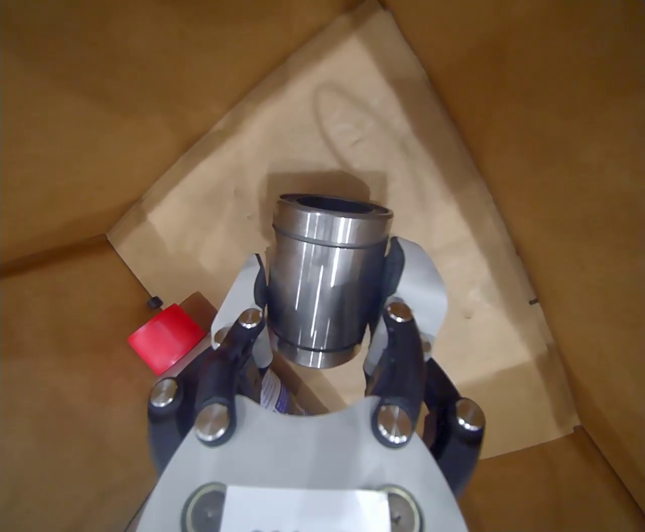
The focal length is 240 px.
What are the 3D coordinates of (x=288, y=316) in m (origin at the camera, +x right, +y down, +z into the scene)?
(-0.009, 0.023, 0.098)

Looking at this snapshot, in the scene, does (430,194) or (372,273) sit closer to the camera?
(372,273)

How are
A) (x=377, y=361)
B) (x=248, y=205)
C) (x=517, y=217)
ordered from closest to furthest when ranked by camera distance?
(x=377, y=361)
(x=517, y=217)
(x=248, y=205)

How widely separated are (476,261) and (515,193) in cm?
3.8

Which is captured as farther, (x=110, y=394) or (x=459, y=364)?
(x=459, y=364)

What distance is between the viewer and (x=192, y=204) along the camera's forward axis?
14.4 cm

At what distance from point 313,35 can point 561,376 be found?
0.23 metres

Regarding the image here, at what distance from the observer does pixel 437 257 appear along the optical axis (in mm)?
125

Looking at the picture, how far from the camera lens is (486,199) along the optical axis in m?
0.11

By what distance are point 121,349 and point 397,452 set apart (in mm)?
152

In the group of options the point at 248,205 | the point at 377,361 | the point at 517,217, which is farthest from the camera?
the point at 248,205

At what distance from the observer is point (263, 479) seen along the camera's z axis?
4.9 cm

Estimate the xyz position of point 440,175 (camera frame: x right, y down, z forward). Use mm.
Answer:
(62, -40, 112)

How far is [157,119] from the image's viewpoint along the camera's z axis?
0.325 ft

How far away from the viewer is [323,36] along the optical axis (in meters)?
0.10

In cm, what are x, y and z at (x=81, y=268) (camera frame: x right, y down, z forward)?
(-13.5, 0.5, 13.7)

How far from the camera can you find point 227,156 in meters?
0.13

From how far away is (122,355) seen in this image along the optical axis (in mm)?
133

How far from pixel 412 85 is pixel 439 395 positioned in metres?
0.12

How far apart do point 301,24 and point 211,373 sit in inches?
5.45

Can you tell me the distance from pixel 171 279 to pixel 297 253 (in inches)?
4.74

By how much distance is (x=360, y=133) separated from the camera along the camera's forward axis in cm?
11.4
